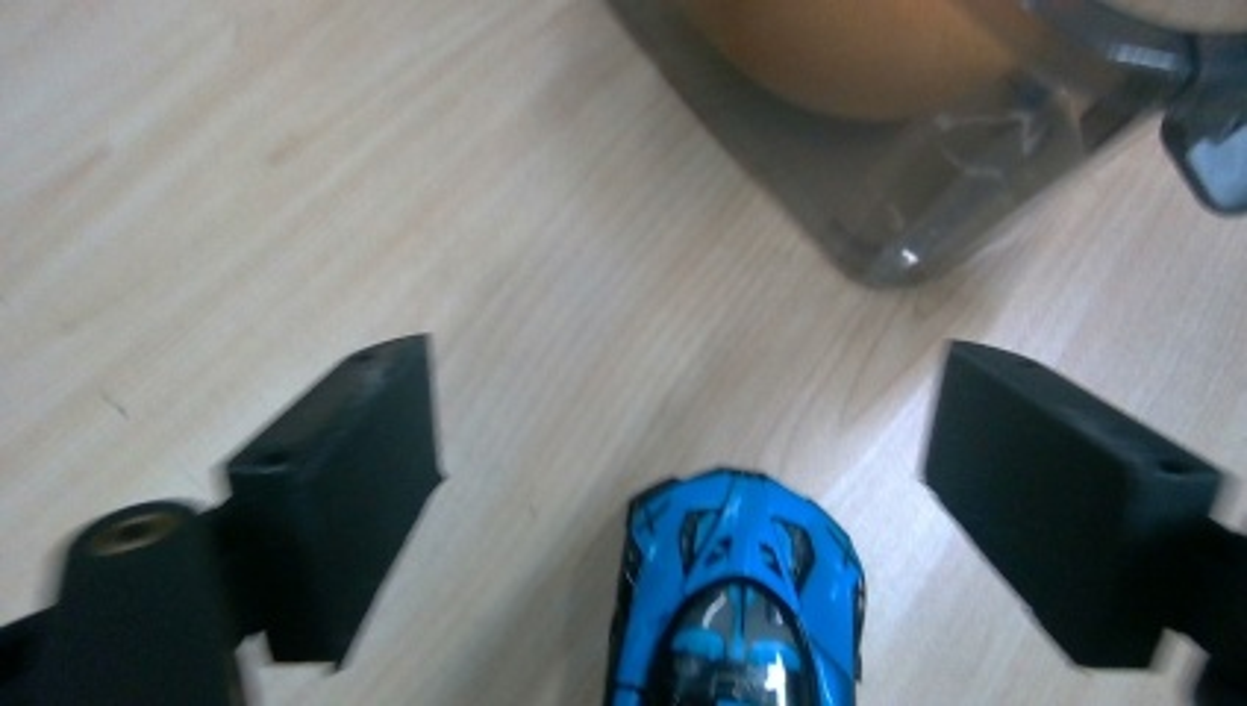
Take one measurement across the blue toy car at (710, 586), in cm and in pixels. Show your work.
Actual span ≈ 6.6 cm
Edges: (619, 586), (863, 586)
Apparent span = 863 − 619 = 244 px
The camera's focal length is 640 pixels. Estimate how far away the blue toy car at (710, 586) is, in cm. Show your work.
Depth = focal length × actual span ÷ apparent span = 640 × 6.6 ÷ 244 = 17.3 cm
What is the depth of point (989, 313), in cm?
22.4
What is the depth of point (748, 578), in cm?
17.2
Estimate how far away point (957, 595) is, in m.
0.192
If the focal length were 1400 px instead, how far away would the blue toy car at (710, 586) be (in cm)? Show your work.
Depth = focal length × actual span ÷ apparent span = 1400 × 6.6 ÷ 244 = 37.9 cm
